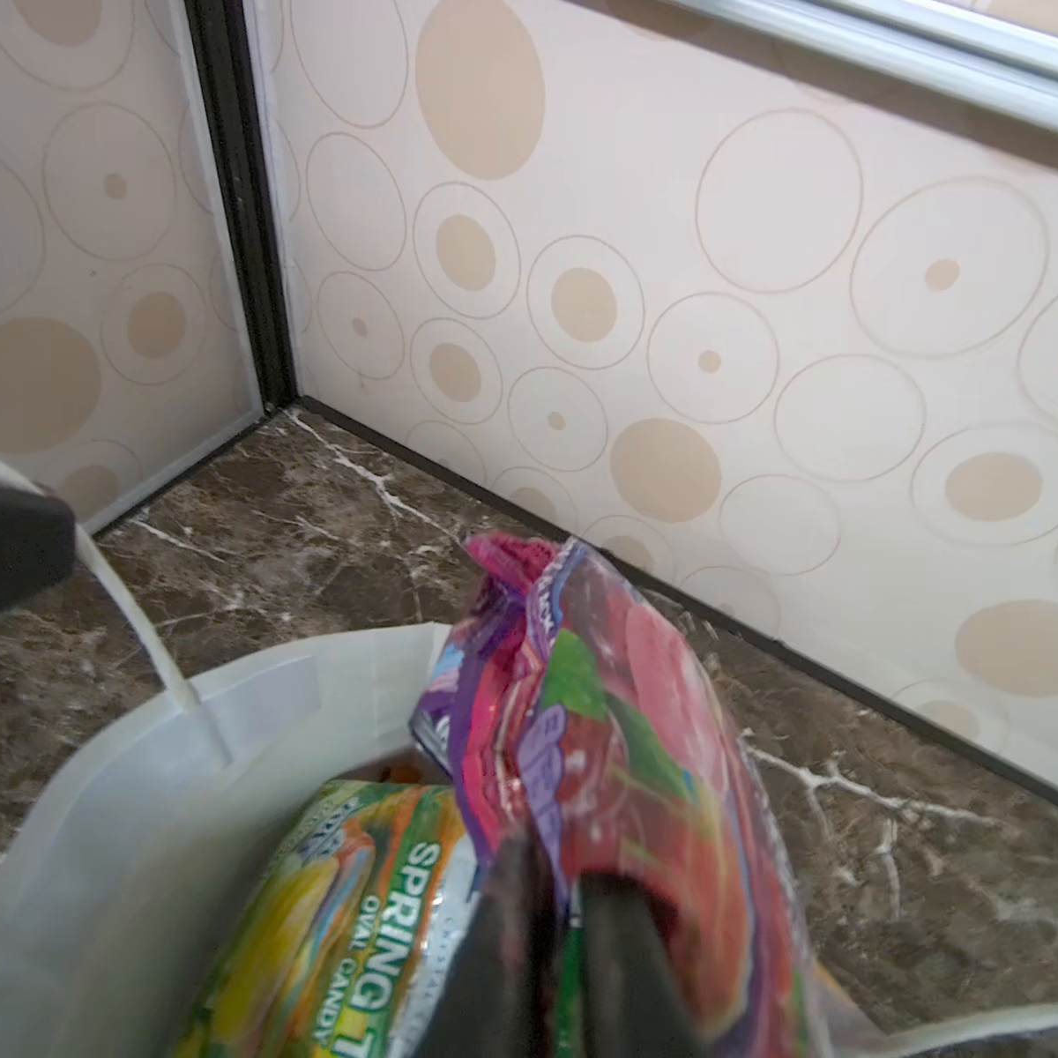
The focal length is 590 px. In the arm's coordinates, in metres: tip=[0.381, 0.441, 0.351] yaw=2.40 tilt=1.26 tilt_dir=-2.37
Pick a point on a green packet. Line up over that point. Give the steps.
Green packet: pixel (326, 979)
Spot straight below the gripper: (552, 862)
Gap right in the image ~ -0.046 m
Gap up in the image ~ 0.004 m
Image right, in the arm's axes = (cos(yaw), sin(yaw)) = (cos(2.40), sin(2.40)) = (-0.737, 0.675)
Image up, in the arm's axes = (-sin(yaw), cos(yaw)) = (-0.675, -0.737)
Move = gap right * image right + gap up * image up = -0.046 * (-0.737, 0.675) + 0.004 * (-0.675, -0.737) = (0.031, -0.034) m
Goal = tip + move = (0.381, 0.441) + (0.031, -0.034) = (0.412, 0.407) m
Distance to move = sqrt(0.031**2 + (-0.034)**2) = 0.046 m
Lined up already (within 0.02 m)? 0.046 >= 0.02, so no
